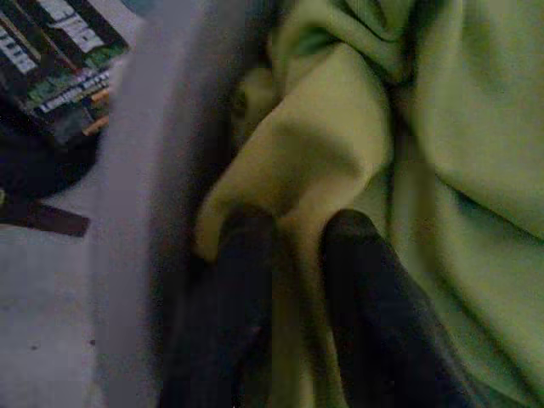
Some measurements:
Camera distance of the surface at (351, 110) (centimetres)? The surface at (351, 110) sits about 8.9 cm away.
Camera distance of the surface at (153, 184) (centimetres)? The surface at (153, 184) sits about 7.4 cm away.
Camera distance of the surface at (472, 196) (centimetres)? The surface at (472, 196) sits about 9.1 cm away.
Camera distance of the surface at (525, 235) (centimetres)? The surface at (525, 235) sits about 9.4 cm away.
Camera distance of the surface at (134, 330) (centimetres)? The surface at (134, 330) sits about 7.4 cm away.
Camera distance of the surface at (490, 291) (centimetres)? The surface at (490, 291) sits about 8.8 cm away.
